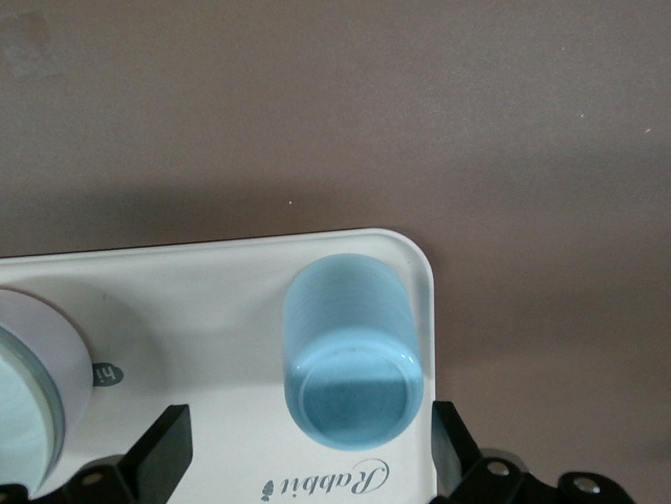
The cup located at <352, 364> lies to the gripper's right.
